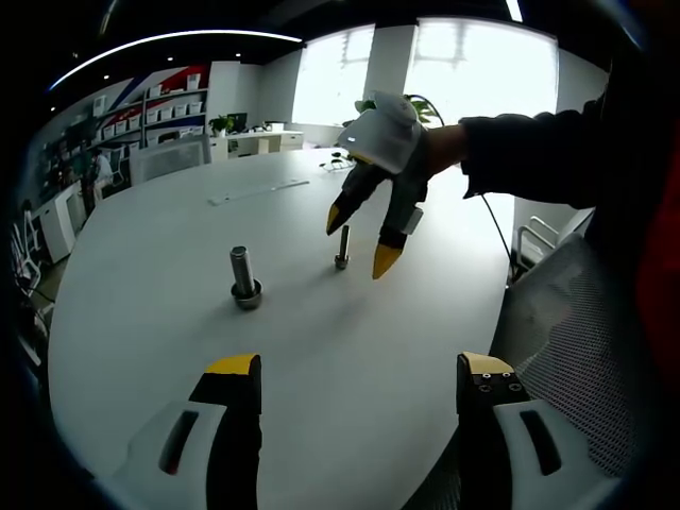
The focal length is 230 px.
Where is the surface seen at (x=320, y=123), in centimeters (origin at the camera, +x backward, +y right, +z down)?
(-350.2, -58.1, -249.0)

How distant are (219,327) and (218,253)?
14.9 centimetres

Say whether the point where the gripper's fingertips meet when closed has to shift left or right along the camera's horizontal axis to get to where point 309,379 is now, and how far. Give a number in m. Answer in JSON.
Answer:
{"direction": "left", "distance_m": 0.041}

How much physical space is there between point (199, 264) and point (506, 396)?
361 mm

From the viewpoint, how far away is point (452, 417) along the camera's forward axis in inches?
6.12

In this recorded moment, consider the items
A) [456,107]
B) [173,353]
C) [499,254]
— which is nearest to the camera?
[173,353]

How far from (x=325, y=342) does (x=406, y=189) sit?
0.181 meters

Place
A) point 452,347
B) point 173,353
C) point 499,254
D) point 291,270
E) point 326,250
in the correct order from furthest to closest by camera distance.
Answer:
1. point 499,254
2. point 326,250
3. point 291,270
4. point 452,347
5. point 173,353

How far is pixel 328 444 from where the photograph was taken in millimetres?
129

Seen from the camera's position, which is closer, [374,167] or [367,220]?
[374,167]

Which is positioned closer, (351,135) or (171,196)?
(351,135)

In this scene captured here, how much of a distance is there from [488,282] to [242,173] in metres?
0.805

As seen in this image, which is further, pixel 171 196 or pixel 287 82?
pixel 287 82

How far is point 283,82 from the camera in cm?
351.8

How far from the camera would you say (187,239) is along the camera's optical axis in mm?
322

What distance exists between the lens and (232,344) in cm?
18.8

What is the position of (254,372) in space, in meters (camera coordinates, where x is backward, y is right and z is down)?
(-0.087, -0.045, 0.051)

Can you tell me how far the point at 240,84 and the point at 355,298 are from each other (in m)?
5.768

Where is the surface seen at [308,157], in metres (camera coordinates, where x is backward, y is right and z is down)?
(-1.033, -0.220, -0.521)

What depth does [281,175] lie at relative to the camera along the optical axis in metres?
0.690

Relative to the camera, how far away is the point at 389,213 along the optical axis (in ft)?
0.815

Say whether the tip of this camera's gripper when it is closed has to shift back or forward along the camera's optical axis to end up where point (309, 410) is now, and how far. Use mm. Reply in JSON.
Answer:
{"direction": "forward", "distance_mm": 36}

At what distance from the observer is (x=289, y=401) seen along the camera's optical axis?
0.510 ft

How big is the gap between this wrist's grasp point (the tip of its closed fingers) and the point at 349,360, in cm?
9.1

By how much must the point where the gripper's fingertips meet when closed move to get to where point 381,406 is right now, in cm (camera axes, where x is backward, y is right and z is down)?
(-4.8, 2.2, 6.6)

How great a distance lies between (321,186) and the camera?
637mm

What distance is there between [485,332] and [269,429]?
10.66 inches
